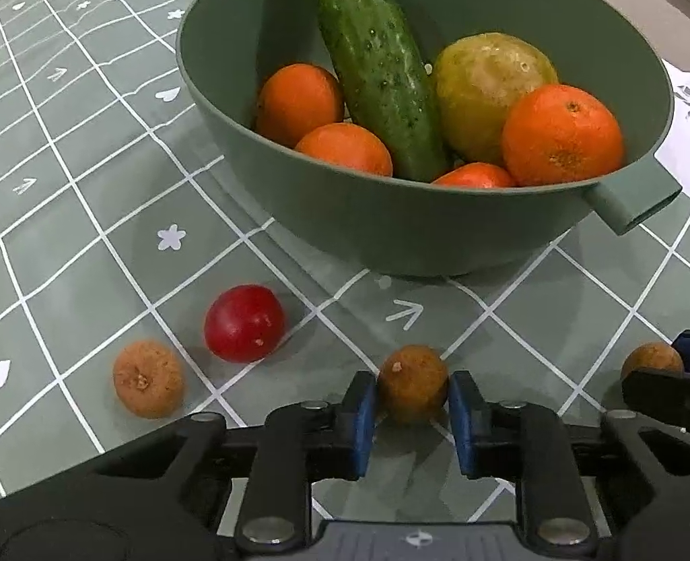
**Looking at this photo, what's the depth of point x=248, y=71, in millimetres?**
About 219 mm from the camera.

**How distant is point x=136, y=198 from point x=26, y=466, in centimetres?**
I get 13 cm.

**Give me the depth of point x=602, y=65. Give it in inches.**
Roughly 8 in.

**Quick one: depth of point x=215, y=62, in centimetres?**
Close to 19 cm.

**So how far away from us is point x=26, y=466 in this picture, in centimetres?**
Roughly 16 cm.

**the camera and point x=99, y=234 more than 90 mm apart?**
Yes

